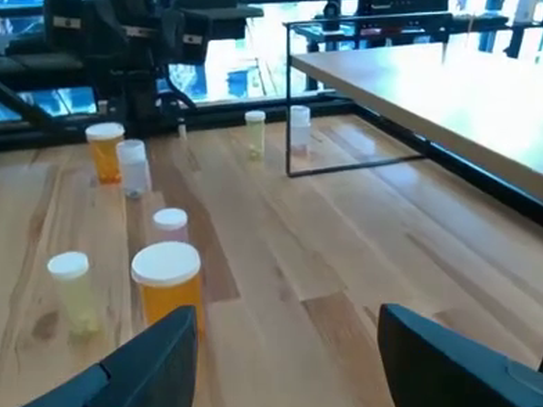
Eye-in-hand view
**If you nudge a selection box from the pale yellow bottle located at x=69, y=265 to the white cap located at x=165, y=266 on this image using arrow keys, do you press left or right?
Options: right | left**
right

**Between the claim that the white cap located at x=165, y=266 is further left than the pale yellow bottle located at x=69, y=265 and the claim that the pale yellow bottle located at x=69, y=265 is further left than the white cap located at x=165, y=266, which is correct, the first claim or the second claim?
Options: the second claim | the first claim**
the second claim

